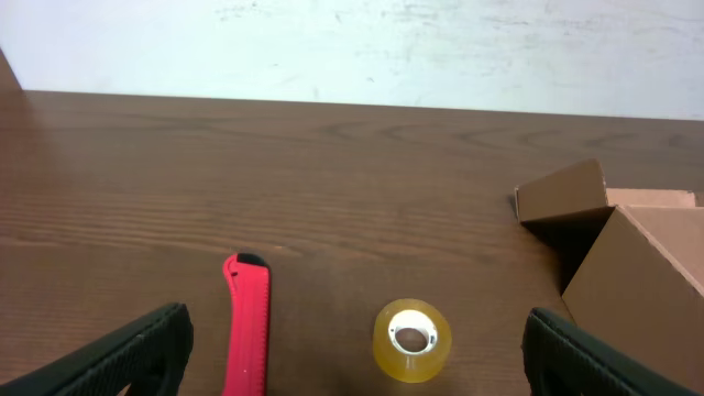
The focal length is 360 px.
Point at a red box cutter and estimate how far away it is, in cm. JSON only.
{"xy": [245, 268], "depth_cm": 29.0}
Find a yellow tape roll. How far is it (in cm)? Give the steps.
Position in the image: (411, 366)
Edges: (373, 341), (451, 341)
Span in the image = 451 − 373 = 78 px
True span ≈ 5.4 cm
Depth = focal length × true span / span in the image = 360 × 5.4 / 78 = 24.9 cm
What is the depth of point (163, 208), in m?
0.370
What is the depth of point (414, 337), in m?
0.265
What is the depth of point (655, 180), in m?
0.453
